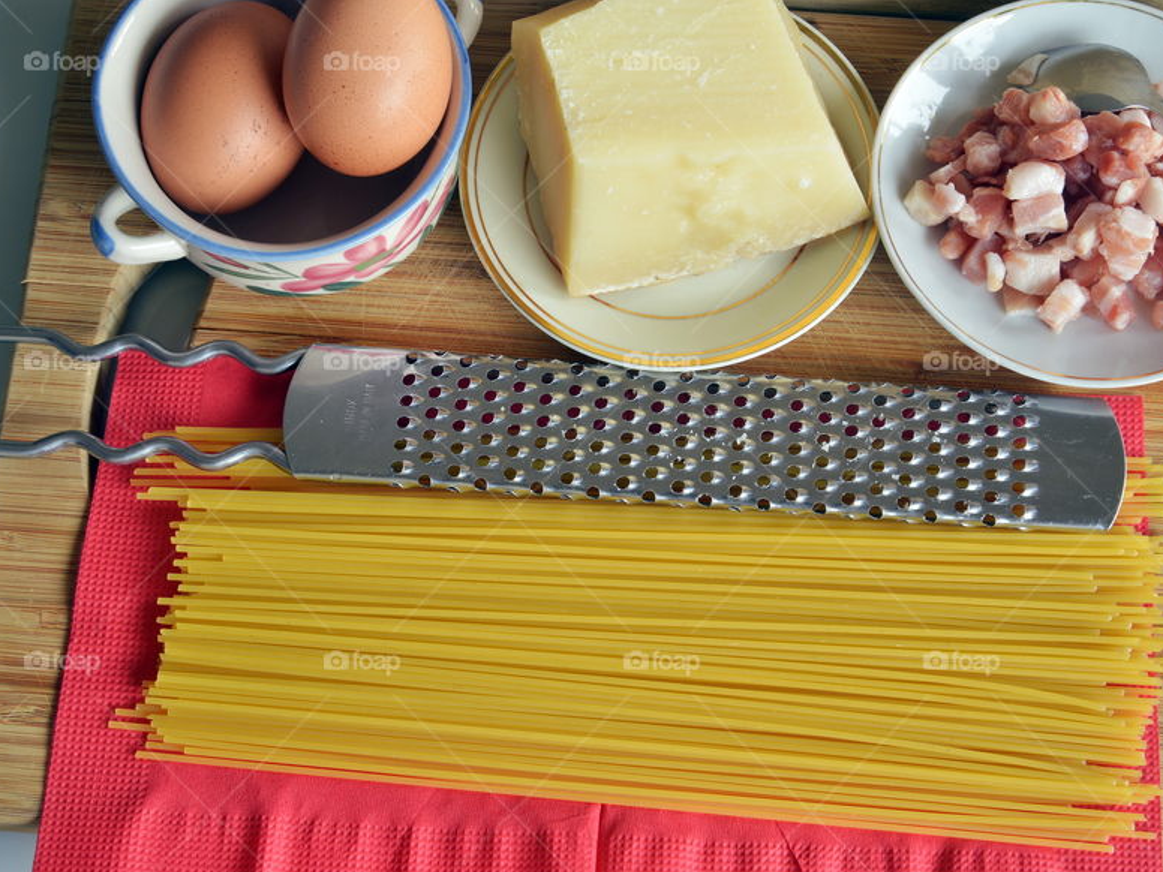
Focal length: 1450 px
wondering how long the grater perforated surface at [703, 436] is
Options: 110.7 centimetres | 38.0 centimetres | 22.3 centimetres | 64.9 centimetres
22.3 centimetres

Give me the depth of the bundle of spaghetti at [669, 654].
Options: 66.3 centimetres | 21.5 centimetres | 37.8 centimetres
37.8 centimetres

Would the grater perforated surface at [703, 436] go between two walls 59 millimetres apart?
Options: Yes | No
Yes

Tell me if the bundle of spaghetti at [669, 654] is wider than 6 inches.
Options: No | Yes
No

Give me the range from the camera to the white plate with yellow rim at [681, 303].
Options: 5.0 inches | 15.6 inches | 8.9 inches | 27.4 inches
15.6 inches

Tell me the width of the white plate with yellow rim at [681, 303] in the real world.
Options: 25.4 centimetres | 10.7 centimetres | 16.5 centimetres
10.7 centimetres

